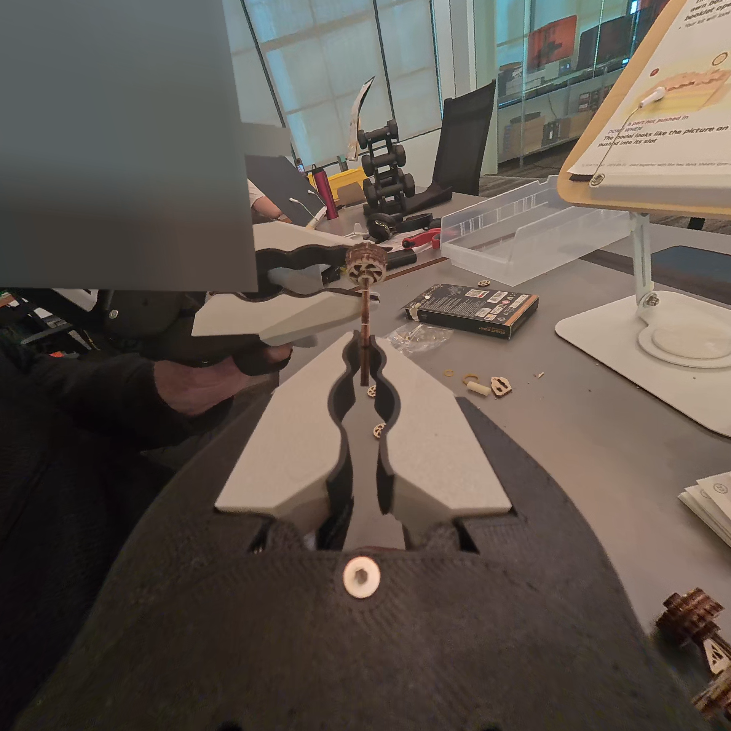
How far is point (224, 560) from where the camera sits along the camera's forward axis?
0.055m

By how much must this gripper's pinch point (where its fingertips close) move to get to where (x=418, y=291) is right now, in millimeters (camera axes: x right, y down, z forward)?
(107, -135, 471)

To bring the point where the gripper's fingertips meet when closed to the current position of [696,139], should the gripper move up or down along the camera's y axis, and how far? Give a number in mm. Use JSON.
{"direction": "up", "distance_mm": 173}

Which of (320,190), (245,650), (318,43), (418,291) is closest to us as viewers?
(245,650)

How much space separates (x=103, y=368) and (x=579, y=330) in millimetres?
511

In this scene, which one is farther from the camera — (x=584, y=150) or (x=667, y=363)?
(x=584, y=150)

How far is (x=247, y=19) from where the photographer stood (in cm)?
359.6

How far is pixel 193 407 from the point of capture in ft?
0.819

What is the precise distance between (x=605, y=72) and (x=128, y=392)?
660.8 centimetres

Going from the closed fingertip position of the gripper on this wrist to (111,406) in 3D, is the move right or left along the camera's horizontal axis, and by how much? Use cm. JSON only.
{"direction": "left", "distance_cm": 19.5}

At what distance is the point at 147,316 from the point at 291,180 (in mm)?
1064

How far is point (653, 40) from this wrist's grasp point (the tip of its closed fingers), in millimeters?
459

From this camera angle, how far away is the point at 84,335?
1631 mm

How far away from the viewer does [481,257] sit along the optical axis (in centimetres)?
56.1

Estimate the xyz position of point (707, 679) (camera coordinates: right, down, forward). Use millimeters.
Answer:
(179, 164, 161)

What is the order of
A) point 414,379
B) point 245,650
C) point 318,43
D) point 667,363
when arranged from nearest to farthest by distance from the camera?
point 245,650 < point 414,379 < point 667,363 < point 318,43

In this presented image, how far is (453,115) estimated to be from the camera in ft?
4.897

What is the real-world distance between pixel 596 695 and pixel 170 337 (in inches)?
7.77

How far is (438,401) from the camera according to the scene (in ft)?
0.304

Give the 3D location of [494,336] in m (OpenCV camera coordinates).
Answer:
(0.184, -0.041, 0.436)

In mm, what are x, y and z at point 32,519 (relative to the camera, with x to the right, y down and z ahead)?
(-192, 89, 176)

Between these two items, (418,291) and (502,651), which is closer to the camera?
(502,651)

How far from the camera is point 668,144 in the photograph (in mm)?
272

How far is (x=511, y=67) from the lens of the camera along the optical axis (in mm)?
4126

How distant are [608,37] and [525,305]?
633.5 cm

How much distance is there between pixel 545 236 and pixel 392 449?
21.91 inches

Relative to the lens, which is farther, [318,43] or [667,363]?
[318,43]
